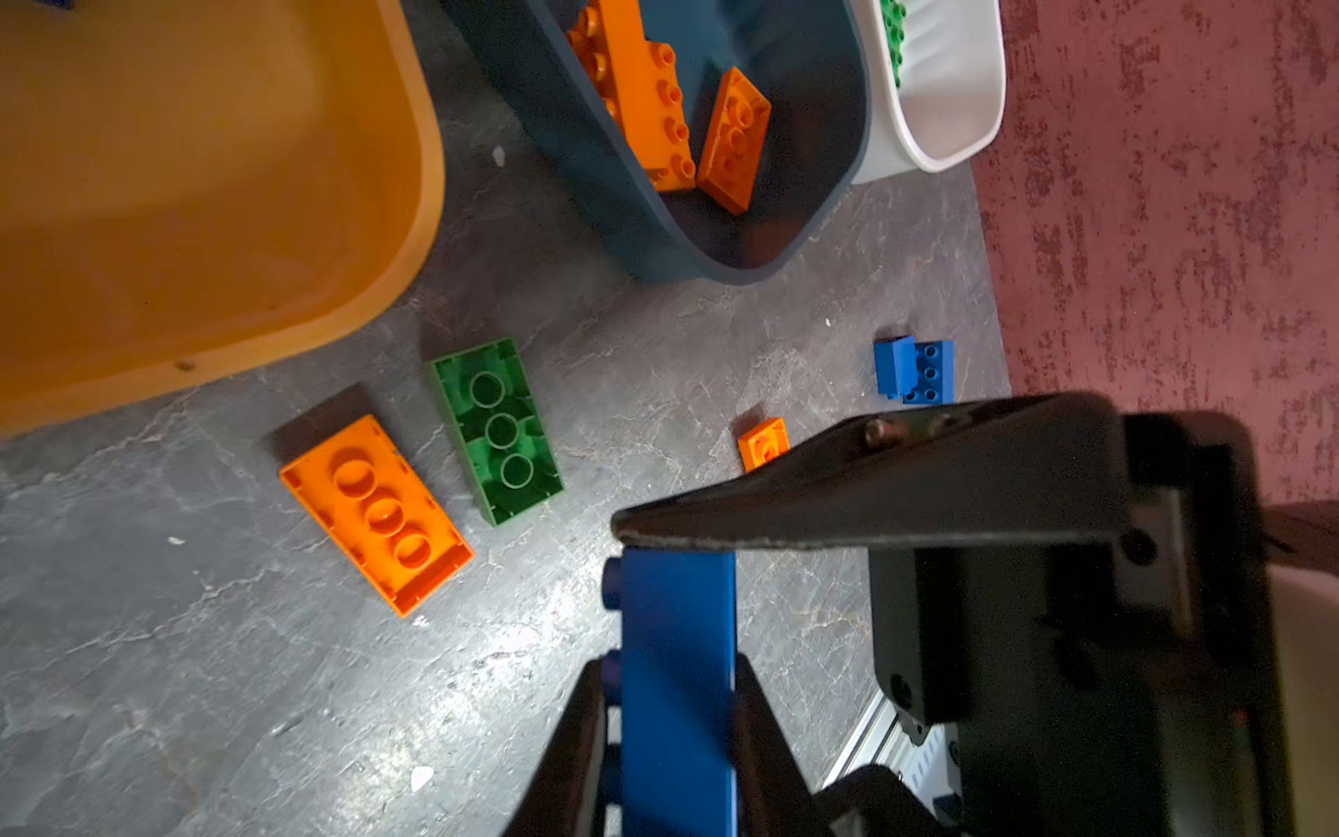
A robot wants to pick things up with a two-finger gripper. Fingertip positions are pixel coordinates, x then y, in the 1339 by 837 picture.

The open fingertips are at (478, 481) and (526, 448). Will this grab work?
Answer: No

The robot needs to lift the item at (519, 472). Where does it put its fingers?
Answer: [[423, 457], [549, 405]]

